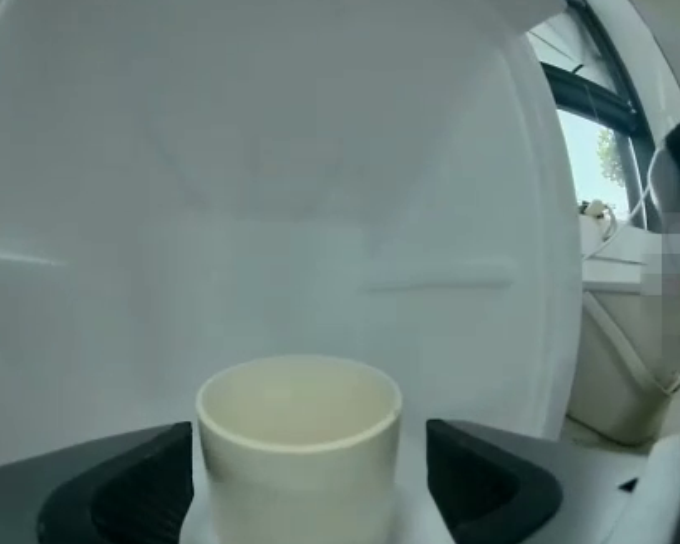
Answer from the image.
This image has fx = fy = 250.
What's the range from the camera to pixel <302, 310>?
Pixel <302, 310> sits about 30.5 cm away.
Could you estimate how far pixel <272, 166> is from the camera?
Close to 30.6 cm.
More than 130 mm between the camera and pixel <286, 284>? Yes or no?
yes
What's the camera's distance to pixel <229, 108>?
That's 28.7 cm.
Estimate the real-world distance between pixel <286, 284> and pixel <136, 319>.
20.3 cm
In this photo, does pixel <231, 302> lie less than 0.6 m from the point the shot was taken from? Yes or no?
yes
